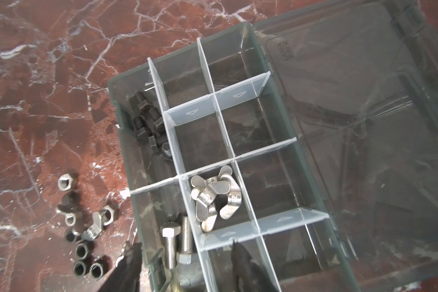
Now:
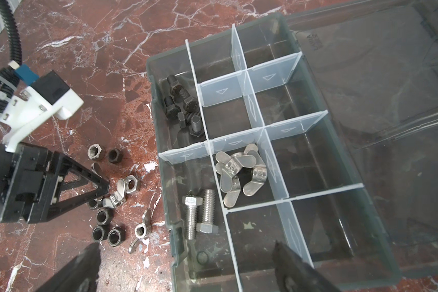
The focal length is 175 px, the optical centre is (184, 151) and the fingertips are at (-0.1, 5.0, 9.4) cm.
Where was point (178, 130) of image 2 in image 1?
[151, 152]
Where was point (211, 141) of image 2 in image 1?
[183, 175]
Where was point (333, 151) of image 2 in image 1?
[303, 174]
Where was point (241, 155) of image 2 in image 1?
[215, 181]
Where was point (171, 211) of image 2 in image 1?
[150, 240]
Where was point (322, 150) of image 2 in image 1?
[293, 167]
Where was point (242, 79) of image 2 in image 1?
[211, 101]
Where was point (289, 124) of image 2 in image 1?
[259, 151]
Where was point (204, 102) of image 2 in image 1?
[176, 122]
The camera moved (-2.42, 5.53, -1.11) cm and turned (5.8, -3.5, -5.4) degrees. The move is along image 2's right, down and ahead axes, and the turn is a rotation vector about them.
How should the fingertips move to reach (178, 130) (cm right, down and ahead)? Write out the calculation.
In image 1: (151, 152)
Lens distortion: small
With the camera's turn undone = (151, 152) rotated by (-5.8, 3.5, 5.4) degrees = (161, 167)
Disparity in y = 167 - 130 = 37 px
Pixels from centre = 167 - 151 = 16 px
Depth = (focal length · move down - pixels from centre · move ahead) / disparity = (175 · 5.53 - 16 · (-1.11)) / 37 = (967.75 - (-17.76)) / 37 = 985.51 / 37 = 26.6 cm
Right of the camera = (x - centre x) · depth / focal length = (178 - 184) · 26.6 / 175 = -0.9 cm
Down from the camera = (y - centre y) · depth / focal length = (130 - 151) · 26.6 / 175 = -3.2 cm
Offset = (right, down, depth) - fingertips = (-0.9, -3.2, 26.6) - (-0.1, 5.0, 9.4) = (-0.8, -8.2, 17.2) cm
Between the fingers? no
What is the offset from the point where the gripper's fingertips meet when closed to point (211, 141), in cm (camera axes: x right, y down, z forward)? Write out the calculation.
In image 1: (183, 175)
Lens distortion: small
With the camera's turn undone = (183, 175) rotated by (-5.8, 3.5, 5.4) degrees = (191, 194)
Disparity in y = 194 - 141 = 53 px
Pixels from centre = 194 - 151 = 43 px
Depth = (focal length · move down - pixels from centre · move ahead) / disparity = (175 · 5.53 - 43 · (-1.11)) / 53 = (967.75 - (-47.73)) / 53 = 1015.48 / 53 = 19.2 cm
Right of the camera = (x - centre x) · depth / focal length = (211 - 184) · 19.2 / 175 = 3.0 cm
Down from the camera = (y - centre y) · depth / focal length = (141 - 151) · 19.2 / 175 = -1.1 cm
Offset = (right, down, depth) - fingertips = (3.0, -1.1, 19.2) - (-0.1, 5.0, 9.4) = (3.1, -6.1, 9.8) cm
Between the fingers? no
